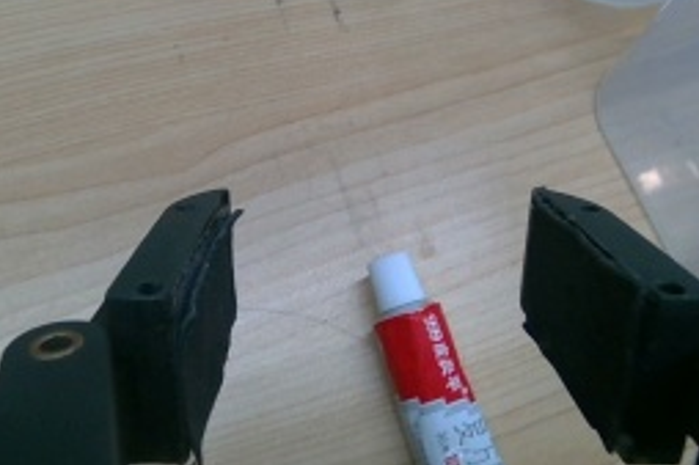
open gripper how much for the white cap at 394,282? 1.3 cm
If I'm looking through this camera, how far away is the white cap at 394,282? 18.2 cm
